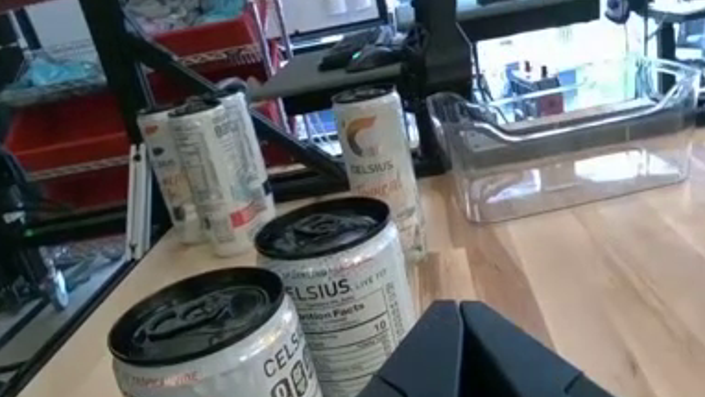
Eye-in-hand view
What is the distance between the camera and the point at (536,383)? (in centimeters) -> 7.0 cm
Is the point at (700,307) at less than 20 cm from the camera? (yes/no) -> No
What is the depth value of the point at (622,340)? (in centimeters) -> 36.2 cm
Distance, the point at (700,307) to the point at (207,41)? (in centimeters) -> 197.9 cm
